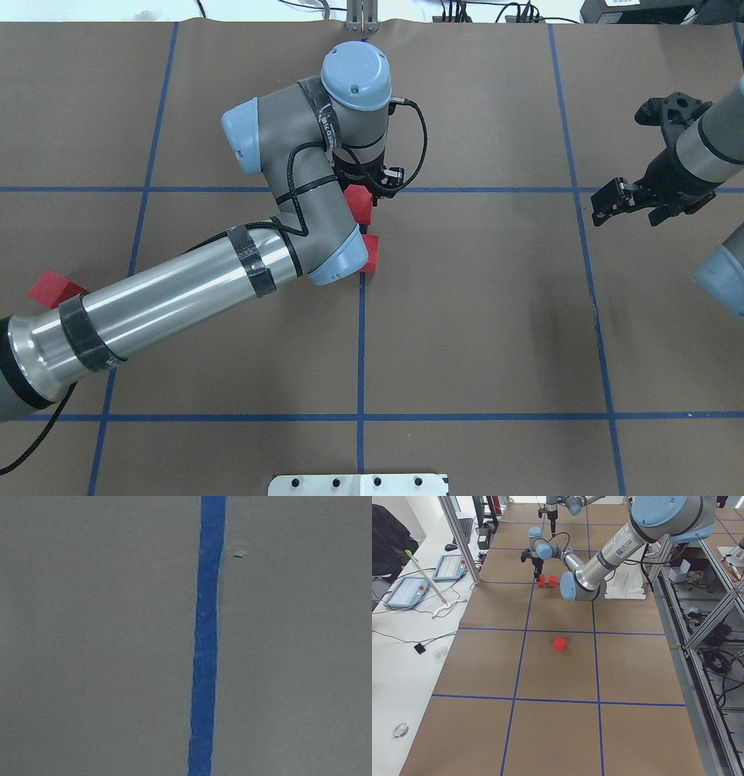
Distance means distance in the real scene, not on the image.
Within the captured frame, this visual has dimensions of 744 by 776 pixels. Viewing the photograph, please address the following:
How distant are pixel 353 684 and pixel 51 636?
12.8 centimetres

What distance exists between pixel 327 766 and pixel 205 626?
7.8 cm

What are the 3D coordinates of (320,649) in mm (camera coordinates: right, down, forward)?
(56, 5, 273)

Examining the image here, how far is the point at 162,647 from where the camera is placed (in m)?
0.275

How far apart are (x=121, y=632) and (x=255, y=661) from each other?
0.189ft

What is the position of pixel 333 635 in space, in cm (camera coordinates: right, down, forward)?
(6.1, -0.1, 27.2)

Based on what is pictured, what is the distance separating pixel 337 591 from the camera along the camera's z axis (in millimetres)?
269

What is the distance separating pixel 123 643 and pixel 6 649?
0.051 meters

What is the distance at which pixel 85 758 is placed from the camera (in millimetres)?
283

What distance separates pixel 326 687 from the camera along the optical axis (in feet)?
0.905

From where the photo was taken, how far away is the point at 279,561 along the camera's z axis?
26.8cm

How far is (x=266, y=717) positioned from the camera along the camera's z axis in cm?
27.8

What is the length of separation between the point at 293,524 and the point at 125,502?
0.070 meters

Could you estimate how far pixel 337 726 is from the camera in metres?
0.278

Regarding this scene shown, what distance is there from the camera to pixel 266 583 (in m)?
0.270

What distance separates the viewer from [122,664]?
276 millimetres

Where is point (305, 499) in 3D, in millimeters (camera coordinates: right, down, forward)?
(49, -56, 264)
